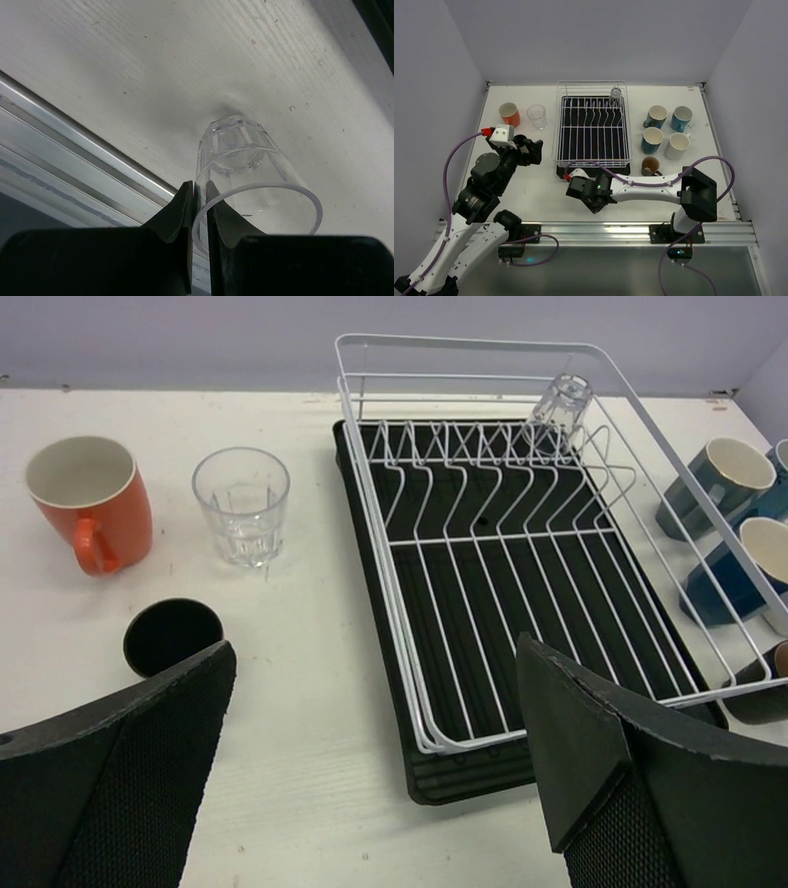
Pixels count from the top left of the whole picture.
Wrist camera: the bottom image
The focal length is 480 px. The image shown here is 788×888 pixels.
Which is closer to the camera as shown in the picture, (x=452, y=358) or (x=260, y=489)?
(x=260, y=489)

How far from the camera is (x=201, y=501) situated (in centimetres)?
40.9

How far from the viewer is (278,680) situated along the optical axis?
1.398 ft

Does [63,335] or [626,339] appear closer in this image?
[63,335]

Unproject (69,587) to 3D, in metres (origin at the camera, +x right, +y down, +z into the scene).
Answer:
(-0.306, -0.007, 0.437)

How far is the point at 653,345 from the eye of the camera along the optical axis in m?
0.735

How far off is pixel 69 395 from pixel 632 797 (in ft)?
2.306

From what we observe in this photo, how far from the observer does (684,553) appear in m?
0.601

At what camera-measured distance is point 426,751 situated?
0.346m

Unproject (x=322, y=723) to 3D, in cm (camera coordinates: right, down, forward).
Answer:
(-6.8, 11.0, 41.3)

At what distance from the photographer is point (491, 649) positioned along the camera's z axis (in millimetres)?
418

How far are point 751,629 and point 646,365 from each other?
18.14 inches

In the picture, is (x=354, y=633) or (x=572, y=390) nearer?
(x=354, y=633)

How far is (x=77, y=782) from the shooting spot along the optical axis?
8.2 cm

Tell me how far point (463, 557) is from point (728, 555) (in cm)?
26.7

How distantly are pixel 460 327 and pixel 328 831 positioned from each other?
62.4 cm

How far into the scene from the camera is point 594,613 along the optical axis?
1.519ft
